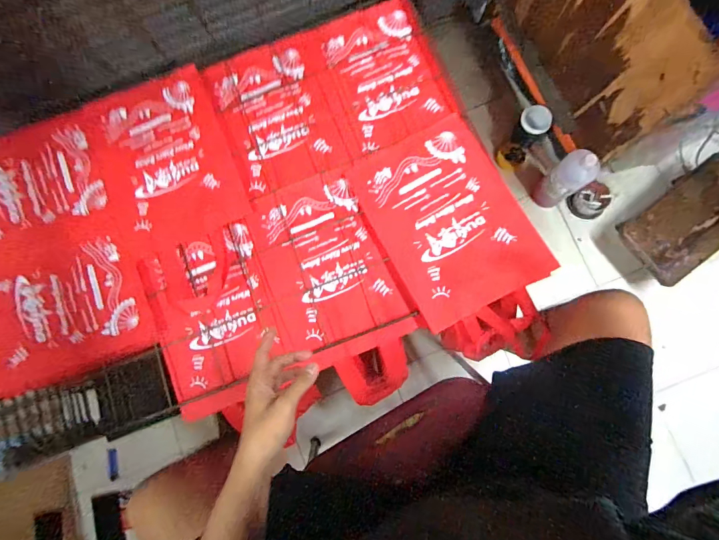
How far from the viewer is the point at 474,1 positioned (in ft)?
3.71

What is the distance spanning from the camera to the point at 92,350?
79.6 cm

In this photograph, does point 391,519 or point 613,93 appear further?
point 613,93

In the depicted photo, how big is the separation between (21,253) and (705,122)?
5.683ft

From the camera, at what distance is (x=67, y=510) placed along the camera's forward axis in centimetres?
115.1

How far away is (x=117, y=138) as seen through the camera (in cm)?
82.0

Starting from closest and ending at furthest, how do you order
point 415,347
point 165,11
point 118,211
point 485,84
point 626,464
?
point 626,464
point 165,11
point 118,211
point 415,347
point 485,84

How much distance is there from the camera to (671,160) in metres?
1.14

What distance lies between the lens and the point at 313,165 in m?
0.81

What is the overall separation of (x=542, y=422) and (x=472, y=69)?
1.08 m

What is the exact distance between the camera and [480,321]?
741 mm

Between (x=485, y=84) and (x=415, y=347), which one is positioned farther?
(x=485, y=84)

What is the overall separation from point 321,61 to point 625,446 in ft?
2.88

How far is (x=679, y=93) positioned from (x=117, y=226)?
1.08 metres

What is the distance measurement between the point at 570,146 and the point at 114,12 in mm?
1049

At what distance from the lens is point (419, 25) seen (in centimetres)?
84.3

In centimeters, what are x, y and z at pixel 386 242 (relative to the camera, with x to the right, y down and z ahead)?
(5.2, -5.2, 75.5)

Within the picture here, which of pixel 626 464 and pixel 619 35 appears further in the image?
pixel 619 35

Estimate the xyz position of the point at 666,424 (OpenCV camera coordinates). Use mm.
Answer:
(799, 401, 1027)

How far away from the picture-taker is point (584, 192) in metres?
1.10

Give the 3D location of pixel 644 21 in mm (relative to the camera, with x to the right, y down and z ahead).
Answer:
(510, -445, 707)

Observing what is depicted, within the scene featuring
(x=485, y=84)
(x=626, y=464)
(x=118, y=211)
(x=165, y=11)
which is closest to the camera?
(x=626, y=464)

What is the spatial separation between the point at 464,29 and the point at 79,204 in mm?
1128
